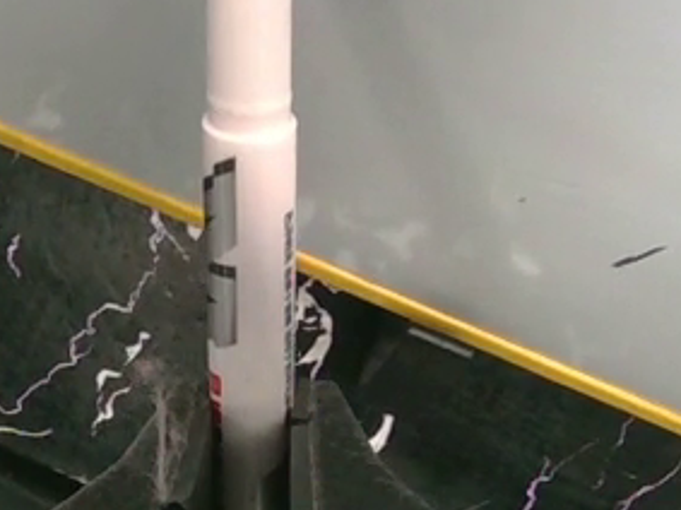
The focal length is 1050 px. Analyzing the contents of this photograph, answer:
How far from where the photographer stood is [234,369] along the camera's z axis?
0.123 meters

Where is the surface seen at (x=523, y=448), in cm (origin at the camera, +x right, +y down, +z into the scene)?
(4.0, 4.3, 23.1)

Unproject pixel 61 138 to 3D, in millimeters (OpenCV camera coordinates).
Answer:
(-49, -20, 183)

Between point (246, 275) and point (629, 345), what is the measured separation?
0.298ft

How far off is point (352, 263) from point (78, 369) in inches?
3.01

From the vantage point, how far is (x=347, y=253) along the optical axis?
187 millimetres

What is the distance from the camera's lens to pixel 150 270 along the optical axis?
22.2 centimetres

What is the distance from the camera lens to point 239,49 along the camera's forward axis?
106 millimetres

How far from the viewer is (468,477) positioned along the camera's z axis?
234 mm

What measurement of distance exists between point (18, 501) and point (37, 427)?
0.022 metres

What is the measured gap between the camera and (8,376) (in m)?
0.230

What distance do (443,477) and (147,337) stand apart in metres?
0.073

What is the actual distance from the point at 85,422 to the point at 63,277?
3.4 cm

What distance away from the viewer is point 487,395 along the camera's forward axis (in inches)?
8.93

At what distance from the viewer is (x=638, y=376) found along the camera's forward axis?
18.8 cm

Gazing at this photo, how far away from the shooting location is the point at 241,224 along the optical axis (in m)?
0.113

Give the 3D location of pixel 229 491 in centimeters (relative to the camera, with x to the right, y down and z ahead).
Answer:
(-1.3, 2.8, 12.1)
